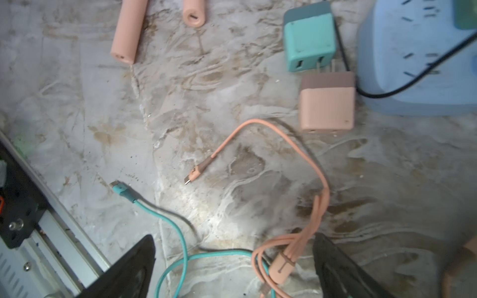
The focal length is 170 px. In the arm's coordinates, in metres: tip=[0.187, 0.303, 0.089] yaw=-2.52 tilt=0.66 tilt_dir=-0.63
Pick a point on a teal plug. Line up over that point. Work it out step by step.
Teal plug: pixel (308, 26)
Going straight down, the gripper lands at: (253, 215)
Offset right in the picture ≈ 0.055 m
Offset up in the picture ≈ 0.157 m
Picture right, in the arm's axes = (cos(yaw), sin(yaw)) = (cos(-2.52), sin(-2.52)) = (-0.813, -0.582)
Picture up, in the arm's axes = (-sin(yaw), cos(yaw)) = (0.582, -0.813)
Move = offset right × picture right + offset up × picture up = 0.055 × (-0.813, -0.582) + 0.157 × (0.582, -0.813) = (0.047, -0.160) m
Goal = tip + move = (0.187, 0.303) + (0.047, -0.160) = (0.234, 0.143) m
Length of the move = √(0.047² + (-0.160)²) = 0.167 m
Already lined up (within 0.02 m)? 0.167 ≥ 0.02, so no
